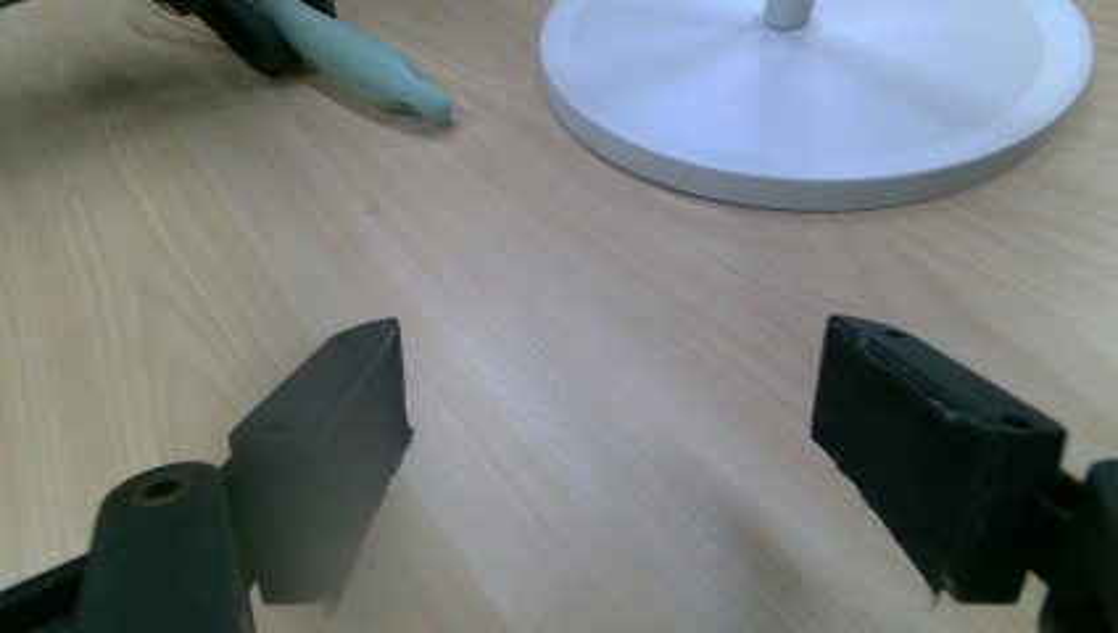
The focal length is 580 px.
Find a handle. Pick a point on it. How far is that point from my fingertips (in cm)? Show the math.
Where the fingertips would meet: at (603, 349), depth ≈ 11.2 cm
Handle: at (352, 54), depth ≈ 24.1 cm
Forward = object depth − fingertip depth = 24.1 − 11.2 = 12.9 cm
Right of the fingertips ≈ -9.6 cm
Down from the fingertips ≈ -11.7 cm
Total distance = √(forward² + right² + down²) = √(12.9² + (-9.6)² + (-11.7)²) = 19.9 cm
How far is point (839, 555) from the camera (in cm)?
12.4
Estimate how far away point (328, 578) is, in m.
0.069
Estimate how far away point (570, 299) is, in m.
0.176
